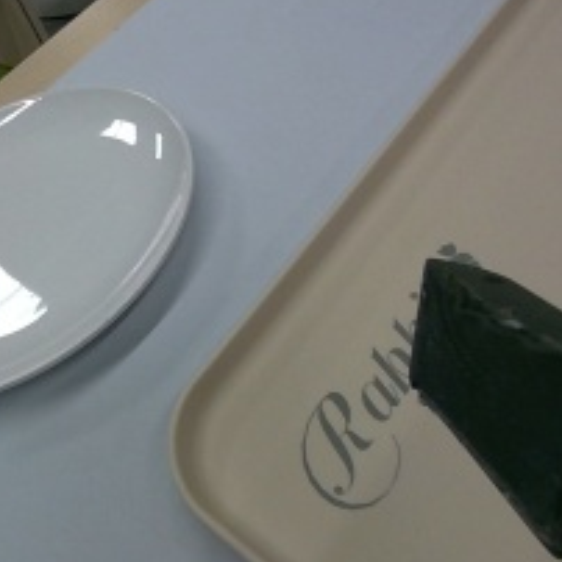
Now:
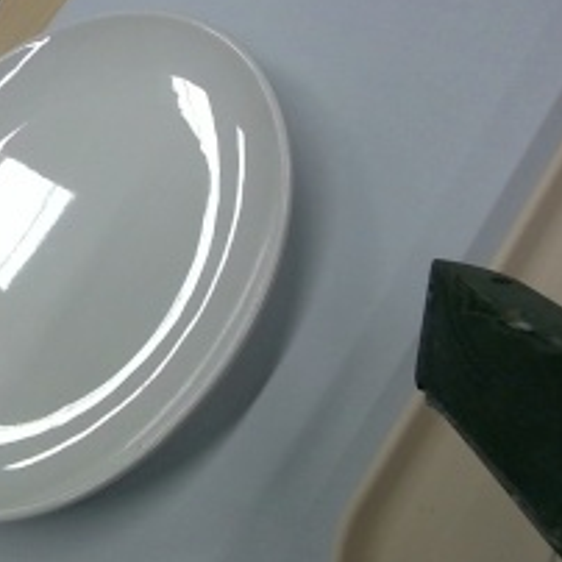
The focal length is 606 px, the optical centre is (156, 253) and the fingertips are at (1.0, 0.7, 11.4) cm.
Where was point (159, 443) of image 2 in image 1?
[65, 354]
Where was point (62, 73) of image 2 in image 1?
[45, 124]
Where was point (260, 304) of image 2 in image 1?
[155, 263]
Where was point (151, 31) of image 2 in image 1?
[115, 101]
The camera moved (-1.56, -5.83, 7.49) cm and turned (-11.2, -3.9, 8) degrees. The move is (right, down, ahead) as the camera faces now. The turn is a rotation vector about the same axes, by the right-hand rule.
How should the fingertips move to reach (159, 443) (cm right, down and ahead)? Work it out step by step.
In image 1: (65, 354)
Lens distortion: small
With the camera's turn undone = (65, 354) rotated by (11.2, 3.9, -8) degrees = (114, 243)
Disparity in y = 243 - 443 = -200 px
Pixels from centre = 243 - 253 = -10 px
Depth = (focal length · move down - pixels from centre · move ahead) / disparity = (606 · (-5.83) - (-10) · 7.49) / (-200) = (-3532.98 - (-74.9)) / (-200) = -3458.08 / (-200) = 17.3 cm
Right of the camera = (x - centre x) · depth / focal length = (159 - 156) · 17.3 / 606 = 0.1 cm
Down from the camera = (y - centre y) · depth / focal length = (443 - 253) · 17.3 / 606 = 5.4 cm
From the fingertips = (right, down, depth) - fingertips = (0.1, 5.4, 17.3) - (1.0, 0.7, 11.4) = (-0.9, 4.7, 5.9) cm
Between the fingers? no
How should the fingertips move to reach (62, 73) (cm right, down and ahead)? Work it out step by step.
In image 1: (45, 124)
Lens distortion: small
With the camera's turn undone = (45, 124) rotated by (11.2, 3.9, -8) degrees = (56, 11)
Disparity in y = 11 - 73 = -62 px
Pixels from centre = 11 - 253 = -242 px
Depth = (focal length · move down - pixels from centre · move ahead) / disparity = (606 · (-5.83) - (-242) · 7.49) / (-62) = (-3532.98 - (-1812.58)) / (-62) = -1720.4 / (-62) = 27.7 cm
Right of the camera = (x - centre x) · depth / focal length = (62 - 156) · 27.7 / 606 = -4.3 cm
Down from the camera = (y - centre y) · depth / focal length = (73 - 253) · 27.7 / 606 = -8.2 cm
From the fingertips = (right, down, depth) - fingertips = (-4.3, -8.2, 27.7) - (1.0, 0.7, 11.4) = (-5.3, -8.9, 16.3) cm
Between the fingers? no
